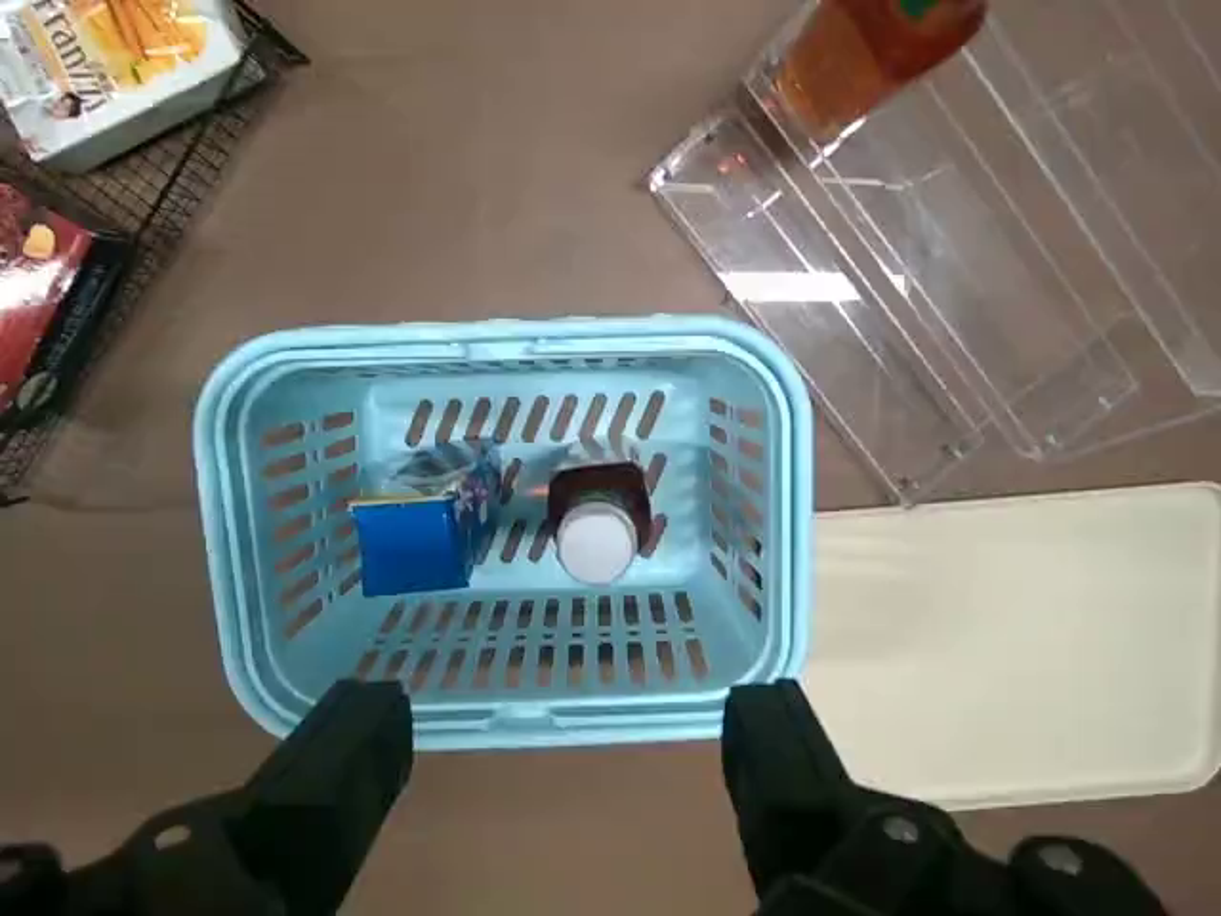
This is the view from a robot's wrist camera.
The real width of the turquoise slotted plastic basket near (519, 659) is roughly 12.5 in.
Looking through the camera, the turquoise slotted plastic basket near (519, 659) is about 18.8 in away.
